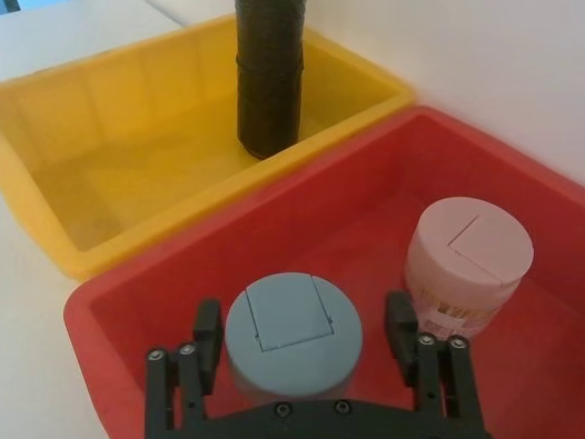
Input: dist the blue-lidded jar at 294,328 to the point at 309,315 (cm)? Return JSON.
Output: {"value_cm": 0.8}
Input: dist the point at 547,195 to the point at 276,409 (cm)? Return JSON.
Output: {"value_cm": 19.7}
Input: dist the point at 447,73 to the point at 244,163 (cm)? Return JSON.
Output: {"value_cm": 15.8}
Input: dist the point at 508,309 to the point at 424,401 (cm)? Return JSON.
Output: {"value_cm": 14.8}
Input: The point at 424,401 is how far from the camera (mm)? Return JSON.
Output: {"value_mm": 130}
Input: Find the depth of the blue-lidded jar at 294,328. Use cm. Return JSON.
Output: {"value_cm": 15.5}
